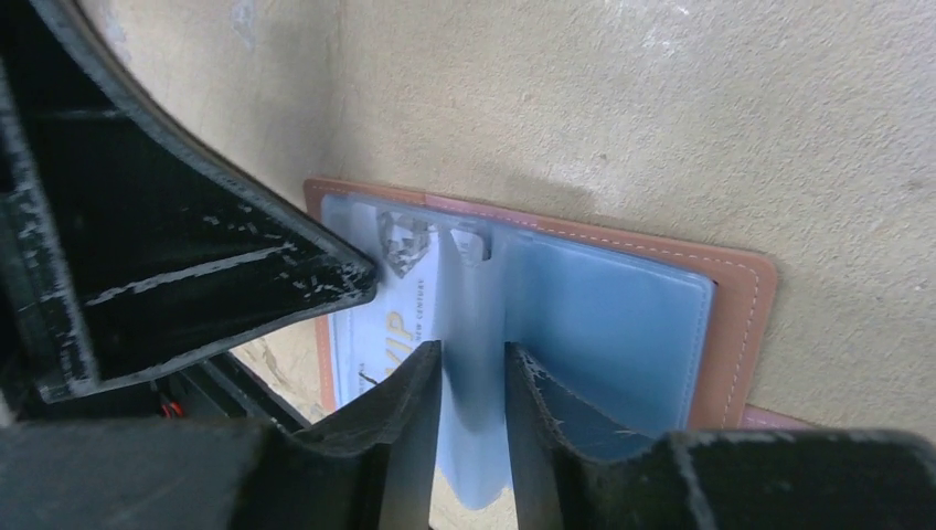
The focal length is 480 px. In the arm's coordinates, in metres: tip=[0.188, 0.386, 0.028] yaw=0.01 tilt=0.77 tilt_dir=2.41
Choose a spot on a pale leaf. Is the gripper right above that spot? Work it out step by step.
Pale leaf: pixel (475, 298)
Going straight down, the gripper lands at: (470, 356)
Offset right in the image ~ 0.003 m
Offset up in the image ~ 0.020 m
Image right, in the arm's axes = (cos(yaw), sin(yaw)) = (cos(0.01), sin(0.01)) = (1.000, 0.010)
Image up, in the arm's axes = (-sin(yaw), cos(yaw)) = (-0.010, 1.000)
Move = offset right * image right + offset up * image up = 0.003 * (1.000, 0.010) + 0.020 * (-0.010, 1.000) = (0.003, 0.020) m
New position = tip + move = (0.188, 0.386) + (0.003, 0.020) = (0.191, 0.406) m
Length of the move = sqrt(0.003**2 + 0.020**2) = 0.02022 m
Lined up (within 0.02 m)? 0.02022 >= 0.02, so no
